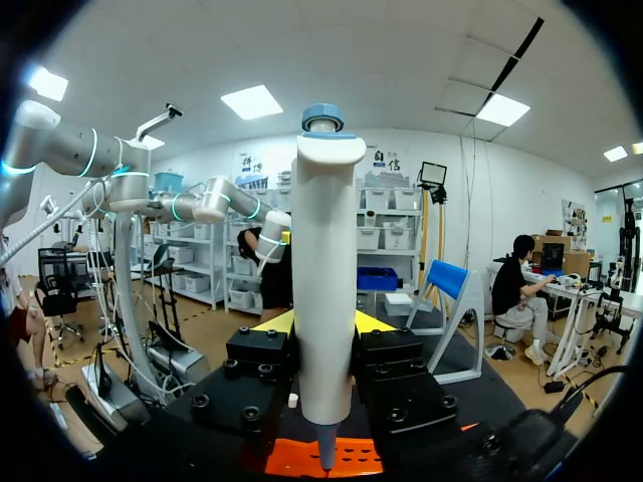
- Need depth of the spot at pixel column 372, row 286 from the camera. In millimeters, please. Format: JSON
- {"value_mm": 2091}
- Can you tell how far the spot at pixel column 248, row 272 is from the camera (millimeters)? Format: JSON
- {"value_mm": 2508}
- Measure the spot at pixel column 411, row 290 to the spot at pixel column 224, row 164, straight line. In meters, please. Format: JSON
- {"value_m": 3.358}
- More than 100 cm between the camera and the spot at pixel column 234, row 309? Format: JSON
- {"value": true}
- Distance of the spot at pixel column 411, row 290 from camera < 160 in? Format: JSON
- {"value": true}
